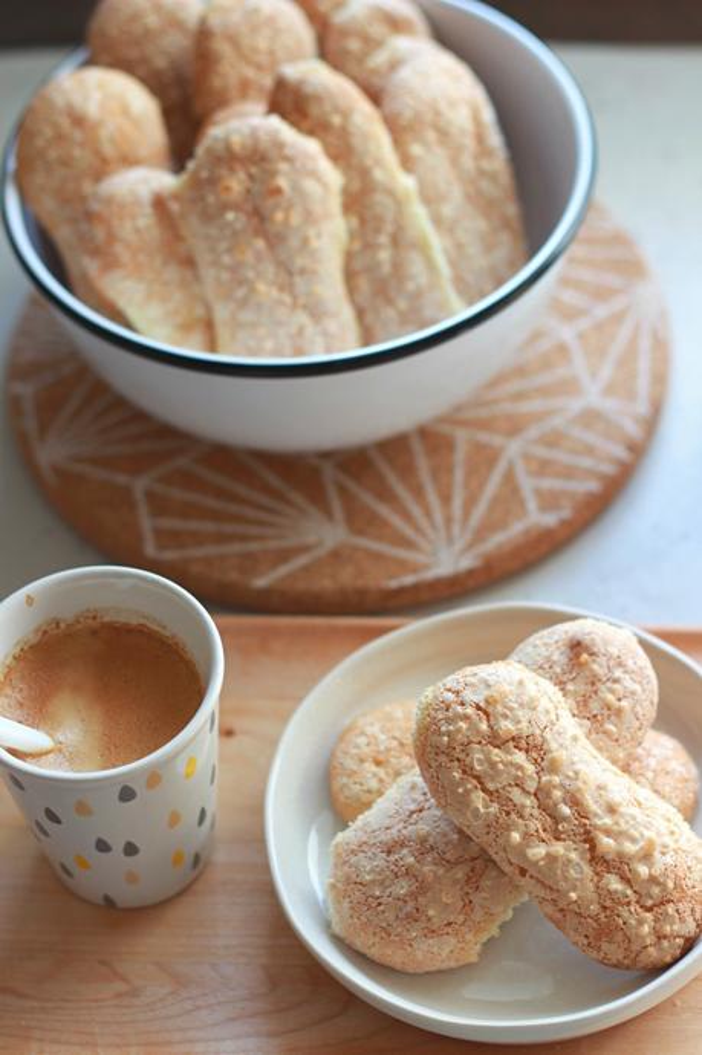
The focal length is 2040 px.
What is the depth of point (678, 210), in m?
0.732
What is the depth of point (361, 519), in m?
0.631
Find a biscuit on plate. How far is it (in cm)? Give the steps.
Location: (415, 886)
Edges: (354, 821), (481, 950)
Span in the image = sqrt((481 - 354)^2 + (950 - 821)^2) = 181 px
True span ≈ 4.5 cm
Depth = focal length * true span / span in the image = 2040 * 4.5 / 181 = 50.7 cm
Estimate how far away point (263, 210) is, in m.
0.591
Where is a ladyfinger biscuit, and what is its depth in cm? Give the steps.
Location: (372, 205)
Edges: (311, 61), (421, 327)
Span in the image = sqrt((421 - 311)^2 + (327 - 61)^2) = 288 px
True span ≈ 8.5 cm
Depth = focal length * true span / span in the image = 2040 * 8.5 / 288 = 60.2 cm
